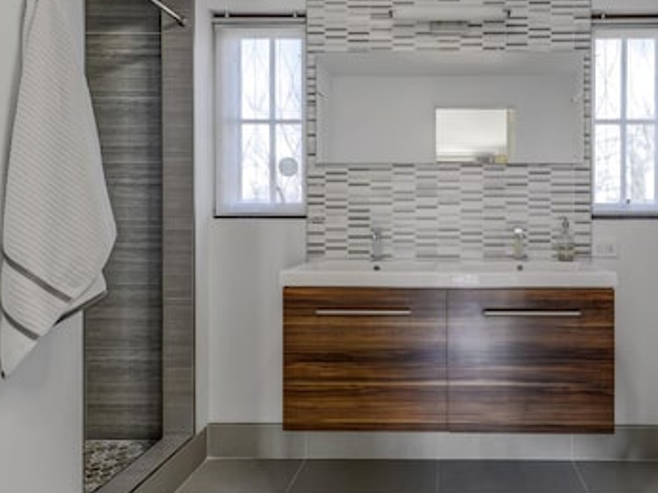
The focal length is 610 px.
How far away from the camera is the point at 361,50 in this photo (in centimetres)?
291

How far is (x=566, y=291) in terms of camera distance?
2222mm

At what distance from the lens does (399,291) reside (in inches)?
92.4

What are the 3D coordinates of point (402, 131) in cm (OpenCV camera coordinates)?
(36, -55, 289)

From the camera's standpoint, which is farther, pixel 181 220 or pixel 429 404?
pixel 181 220

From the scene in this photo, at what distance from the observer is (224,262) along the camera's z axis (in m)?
3.09

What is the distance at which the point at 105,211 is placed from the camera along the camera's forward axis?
6.21 ft

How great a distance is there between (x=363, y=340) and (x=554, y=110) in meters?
1.43

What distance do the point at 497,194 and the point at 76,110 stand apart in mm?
1820

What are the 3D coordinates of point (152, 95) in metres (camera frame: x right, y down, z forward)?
(-0.78, -0.69, 2.93)

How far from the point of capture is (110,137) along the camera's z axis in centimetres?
295

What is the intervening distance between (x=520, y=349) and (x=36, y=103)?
5.71ft

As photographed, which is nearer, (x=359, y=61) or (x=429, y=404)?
(x=429, y=404)

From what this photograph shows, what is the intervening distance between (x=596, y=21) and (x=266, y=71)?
5.36ft

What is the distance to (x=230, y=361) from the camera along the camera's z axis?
3101 mm

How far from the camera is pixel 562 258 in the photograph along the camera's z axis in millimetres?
2717

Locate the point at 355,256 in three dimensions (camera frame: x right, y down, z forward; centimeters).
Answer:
(14, 5, 299)

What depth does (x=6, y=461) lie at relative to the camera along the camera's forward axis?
1.77 metres

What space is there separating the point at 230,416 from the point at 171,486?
45cm

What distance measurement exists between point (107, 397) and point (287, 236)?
3.58 ft

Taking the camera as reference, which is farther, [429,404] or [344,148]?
[344,148]
